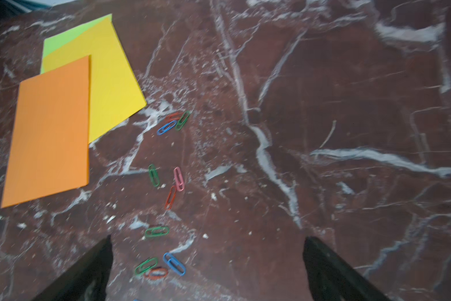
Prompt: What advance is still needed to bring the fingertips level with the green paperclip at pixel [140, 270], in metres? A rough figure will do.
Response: roughly 0.07 metres

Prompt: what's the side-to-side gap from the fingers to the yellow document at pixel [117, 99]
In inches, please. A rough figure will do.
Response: 6 inches left

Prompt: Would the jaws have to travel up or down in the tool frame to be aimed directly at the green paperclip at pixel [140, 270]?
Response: down

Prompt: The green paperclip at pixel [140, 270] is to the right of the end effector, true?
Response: no

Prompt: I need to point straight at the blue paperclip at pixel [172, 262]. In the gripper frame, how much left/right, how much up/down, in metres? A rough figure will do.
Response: 0.04 metres left, then 0.12 metres down

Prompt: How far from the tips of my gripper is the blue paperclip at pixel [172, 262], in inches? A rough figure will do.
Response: roughly 6 inches

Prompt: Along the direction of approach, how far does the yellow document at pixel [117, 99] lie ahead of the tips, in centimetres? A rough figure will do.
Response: roughly 23 centimetres

